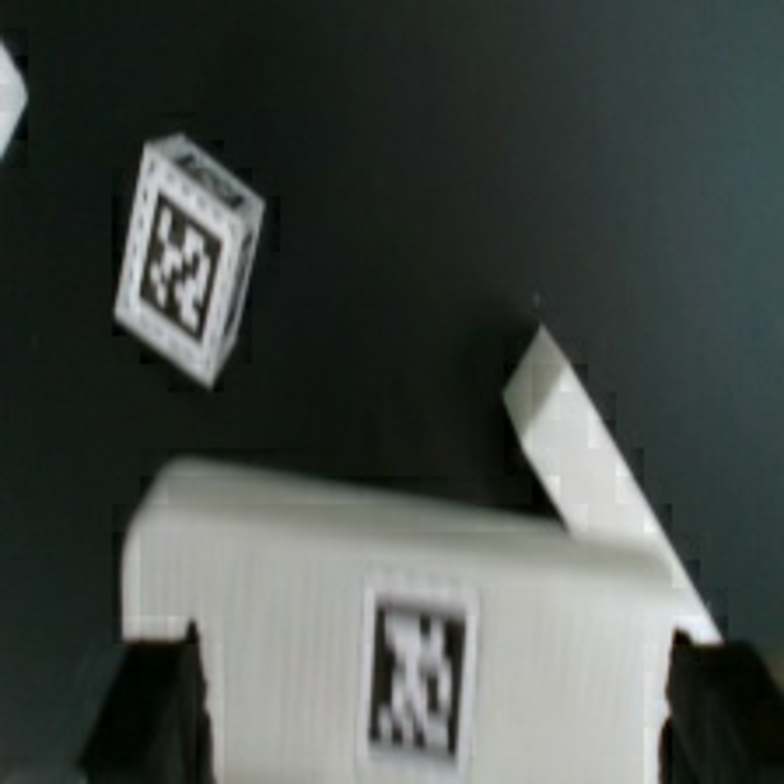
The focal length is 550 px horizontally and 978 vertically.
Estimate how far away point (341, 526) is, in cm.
11.7
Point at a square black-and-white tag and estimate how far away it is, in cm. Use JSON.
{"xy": [418, 638], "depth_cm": 11.8}
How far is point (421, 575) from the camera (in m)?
0.117
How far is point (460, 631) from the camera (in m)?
0.118
